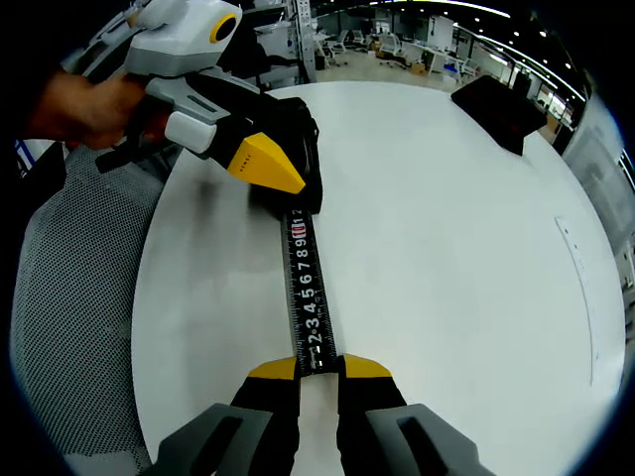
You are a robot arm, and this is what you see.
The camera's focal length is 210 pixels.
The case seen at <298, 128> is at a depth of 13.9 centimetres.
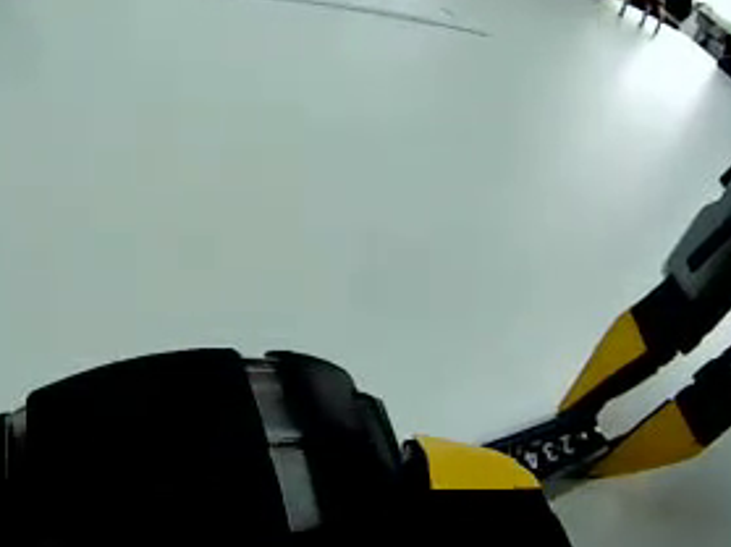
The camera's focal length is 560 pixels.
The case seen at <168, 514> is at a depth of 7.2 centimetres.
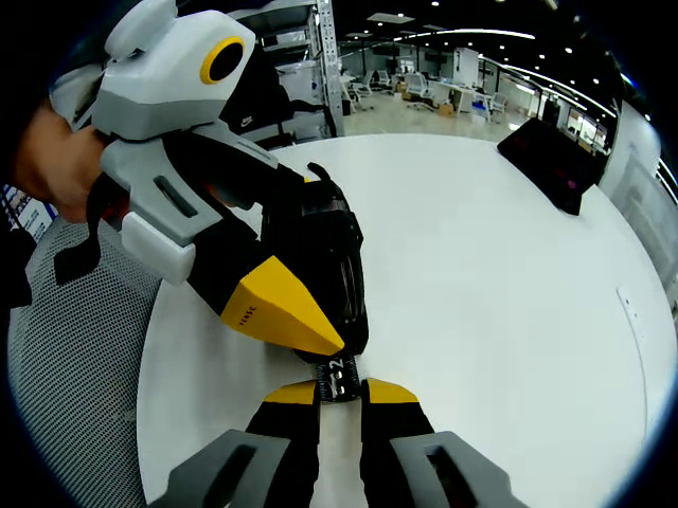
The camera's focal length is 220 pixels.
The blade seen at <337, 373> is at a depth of 11.0 centimetres.
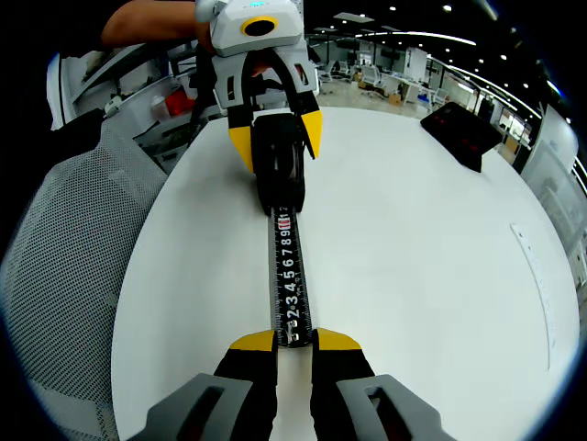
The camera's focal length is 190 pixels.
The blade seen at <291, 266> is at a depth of 14.7 centimetres.
